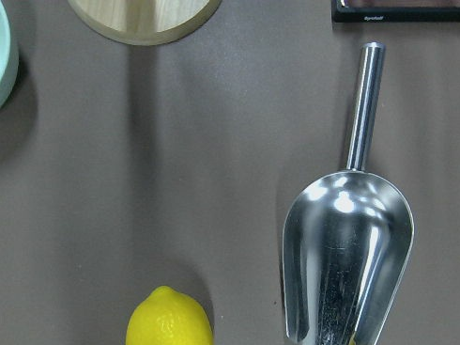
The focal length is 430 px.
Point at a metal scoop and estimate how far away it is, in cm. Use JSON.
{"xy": [348, 230], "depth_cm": 33.0}
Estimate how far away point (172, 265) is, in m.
0.362
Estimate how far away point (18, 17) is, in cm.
37.4
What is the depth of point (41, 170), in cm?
36.7
